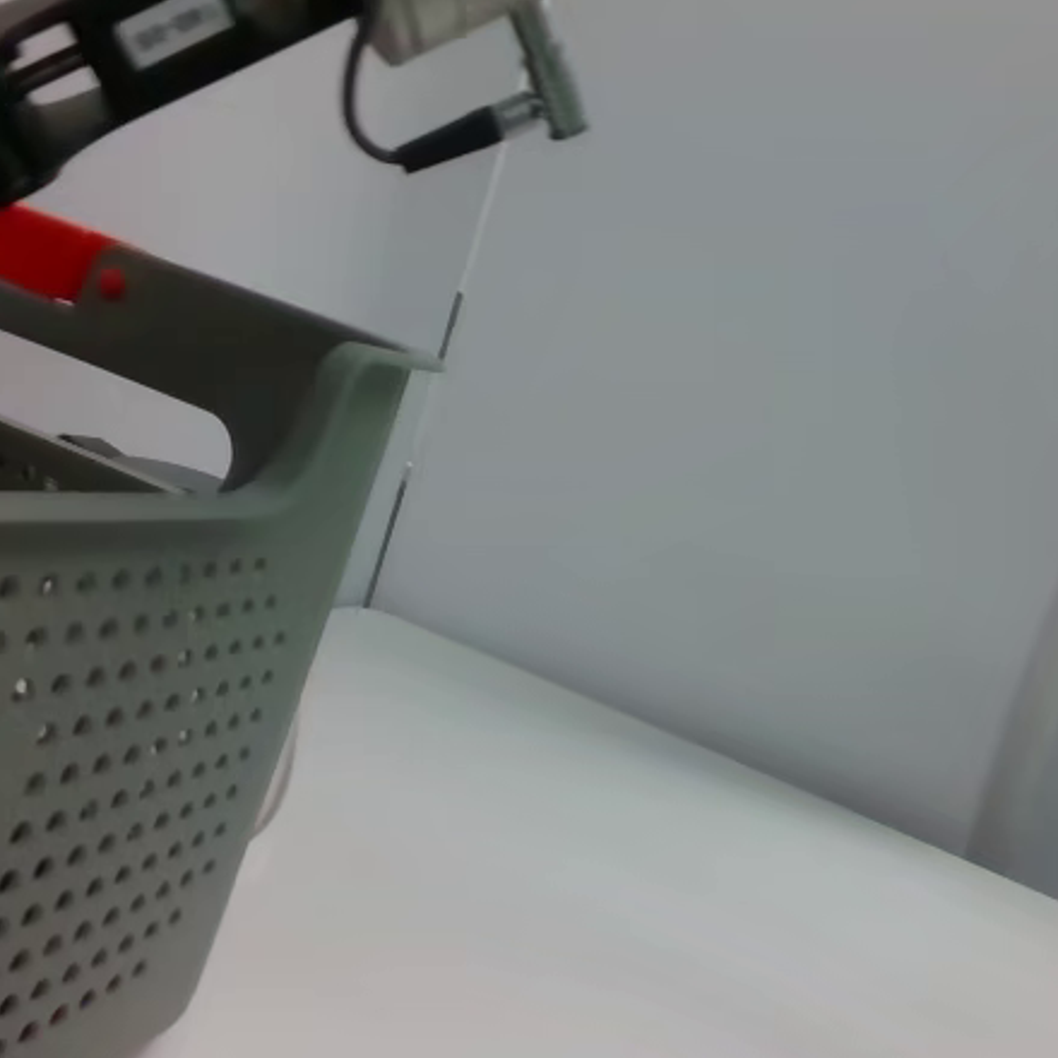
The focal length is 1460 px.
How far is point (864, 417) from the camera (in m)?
0.85
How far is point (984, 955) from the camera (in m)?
0.68
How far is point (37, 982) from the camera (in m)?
0.31
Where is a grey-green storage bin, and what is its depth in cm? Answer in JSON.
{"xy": [82, 640], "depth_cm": 27.7}
